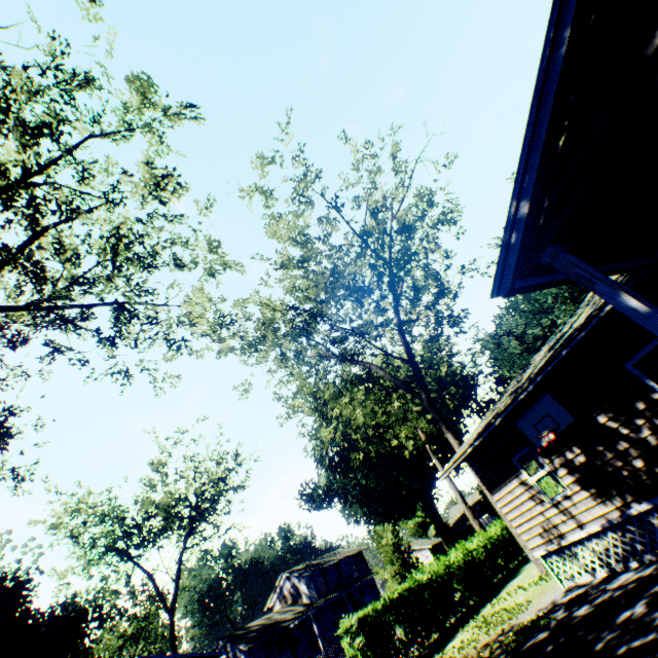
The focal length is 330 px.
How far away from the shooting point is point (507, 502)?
11883 mm

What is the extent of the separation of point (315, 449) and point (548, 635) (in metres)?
39.3

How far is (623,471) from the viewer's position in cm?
847

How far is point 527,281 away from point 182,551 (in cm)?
5132

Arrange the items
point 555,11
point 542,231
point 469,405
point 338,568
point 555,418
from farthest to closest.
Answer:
point 469,405 > point 338,568 > point 555,418 > point 542,231 > point 555,11

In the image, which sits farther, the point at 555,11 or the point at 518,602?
the point at 518,602

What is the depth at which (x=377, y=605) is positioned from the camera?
45.5 feet

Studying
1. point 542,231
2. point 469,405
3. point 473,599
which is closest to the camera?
point 542,231

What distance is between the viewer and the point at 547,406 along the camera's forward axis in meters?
9.58

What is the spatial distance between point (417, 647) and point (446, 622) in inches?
97.6

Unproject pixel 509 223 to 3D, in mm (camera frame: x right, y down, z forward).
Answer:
(2324, -1358, 4238)

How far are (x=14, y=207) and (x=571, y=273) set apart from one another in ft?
45.3

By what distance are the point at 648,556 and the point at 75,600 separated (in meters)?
50.8

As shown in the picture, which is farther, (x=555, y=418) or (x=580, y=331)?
(x=555, y=418)

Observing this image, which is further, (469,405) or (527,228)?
(469,405)

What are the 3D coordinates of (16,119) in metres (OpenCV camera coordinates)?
(-9.77, -6.55, 10.30)

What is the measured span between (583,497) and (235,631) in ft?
146

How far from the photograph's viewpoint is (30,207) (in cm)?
972

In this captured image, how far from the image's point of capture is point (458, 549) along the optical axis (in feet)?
61.3

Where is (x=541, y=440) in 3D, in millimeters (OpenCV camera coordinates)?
(6413, 3369, 9938)

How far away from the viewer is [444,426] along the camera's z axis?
17922 mm

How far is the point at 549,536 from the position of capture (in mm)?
10633

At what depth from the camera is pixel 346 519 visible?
167ft
